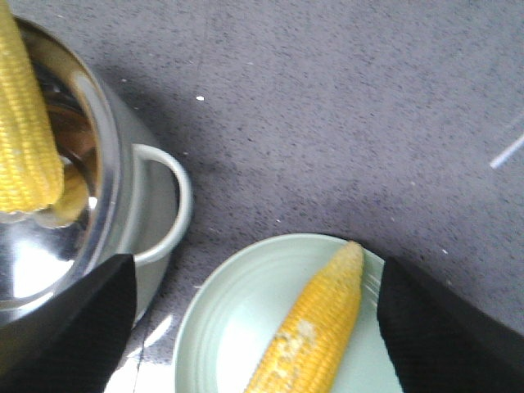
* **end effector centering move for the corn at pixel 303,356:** right 3.0 centimeters / down 12.4 centimeters
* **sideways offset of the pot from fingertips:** left 7.3 centimeters
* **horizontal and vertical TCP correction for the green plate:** left 1.7 centimeters / down 13.1 centimeters
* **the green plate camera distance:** 30.8 centimeters
